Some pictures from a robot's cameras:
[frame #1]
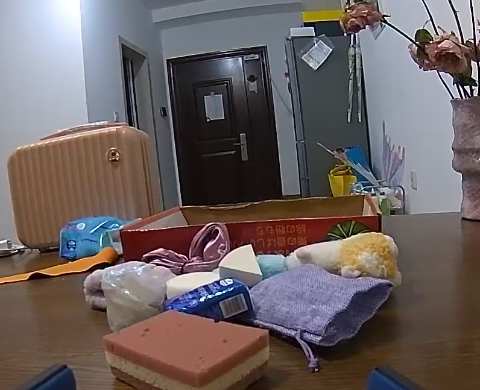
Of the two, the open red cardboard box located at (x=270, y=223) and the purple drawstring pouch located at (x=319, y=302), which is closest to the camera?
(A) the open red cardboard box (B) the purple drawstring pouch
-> (B) the purple drawstring pouch
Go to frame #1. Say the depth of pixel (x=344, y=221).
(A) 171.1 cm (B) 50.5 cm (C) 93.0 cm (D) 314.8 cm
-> (B) 50.5 cm
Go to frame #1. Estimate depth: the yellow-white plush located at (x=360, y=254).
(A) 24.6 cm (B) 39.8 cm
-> (B) 39.8 cm
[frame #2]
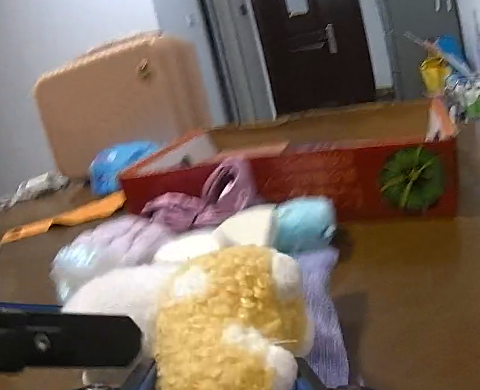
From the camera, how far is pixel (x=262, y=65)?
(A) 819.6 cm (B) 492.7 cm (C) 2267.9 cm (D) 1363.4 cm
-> (B) 492.7 cm
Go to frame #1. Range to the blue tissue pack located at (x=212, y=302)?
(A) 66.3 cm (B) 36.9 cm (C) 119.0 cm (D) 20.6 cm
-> (B) 36.9 cm
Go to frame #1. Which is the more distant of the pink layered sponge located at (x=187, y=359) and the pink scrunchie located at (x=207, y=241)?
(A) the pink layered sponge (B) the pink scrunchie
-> (B) the pink scrunchie
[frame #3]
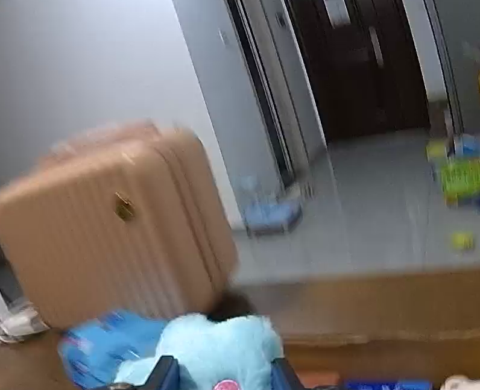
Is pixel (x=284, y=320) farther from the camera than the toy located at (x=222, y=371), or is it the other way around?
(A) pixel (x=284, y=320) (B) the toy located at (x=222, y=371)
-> (A) pixel (x=284, y=320)
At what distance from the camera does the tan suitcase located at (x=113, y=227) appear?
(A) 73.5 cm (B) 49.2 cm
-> (B) 49.2 cm
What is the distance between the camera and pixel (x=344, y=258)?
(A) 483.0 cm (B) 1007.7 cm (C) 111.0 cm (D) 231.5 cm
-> (D) 231.5 cm
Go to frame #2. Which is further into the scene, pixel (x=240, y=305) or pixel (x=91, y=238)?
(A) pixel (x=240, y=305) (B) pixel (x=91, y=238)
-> (B) pixel (x=91, y=238)
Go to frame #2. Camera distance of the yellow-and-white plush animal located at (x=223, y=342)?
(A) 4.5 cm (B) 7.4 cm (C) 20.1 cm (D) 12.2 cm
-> (D) 12.2 cm
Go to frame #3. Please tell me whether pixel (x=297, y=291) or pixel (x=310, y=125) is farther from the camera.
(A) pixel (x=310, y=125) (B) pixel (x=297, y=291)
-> (A) pixel (x=310, y=125)
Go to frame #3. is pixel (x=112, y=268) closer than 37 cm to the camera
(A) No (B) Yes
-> (A) No
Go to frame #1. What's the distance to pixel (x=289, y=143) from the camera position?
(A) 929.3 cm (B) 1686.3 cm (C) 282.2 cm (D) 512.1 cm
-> (D) 512.1 cm
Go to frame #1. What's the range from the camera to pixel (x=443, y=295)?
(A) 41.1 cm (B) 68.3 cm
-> (A) 41.1 cm
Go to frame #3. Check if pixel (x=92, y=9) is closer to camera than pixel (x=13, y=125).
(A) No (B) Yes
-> (B) Yes
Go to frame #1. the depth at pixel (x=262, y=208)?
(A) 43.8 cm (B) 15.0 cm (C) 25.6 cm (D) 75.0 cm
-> (D) 75.0 cm
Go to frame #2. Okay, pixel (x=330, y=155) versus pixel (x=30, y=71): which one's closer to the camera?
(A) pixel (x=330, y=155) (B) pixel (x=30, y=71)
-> (A) pixel (x=330, y=155)
